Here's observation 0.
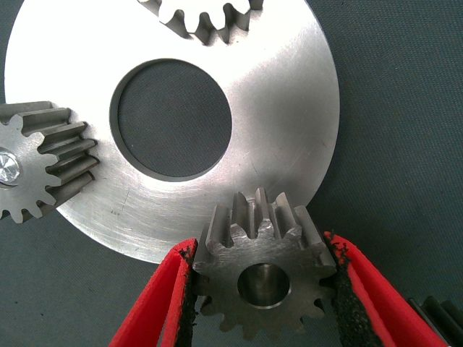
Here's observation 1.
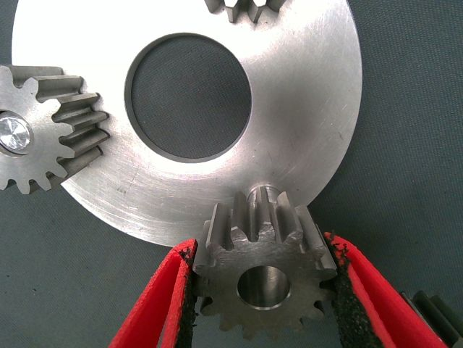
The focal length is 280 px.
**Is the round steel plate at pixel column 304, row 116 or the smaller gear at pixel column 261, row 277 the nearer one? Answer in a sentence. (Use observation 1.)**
Between the round steel plate at pixel column 304, row 116 and the smaller gear at pixel column 261, row 277, the one closer to the camera is the smaller gear.

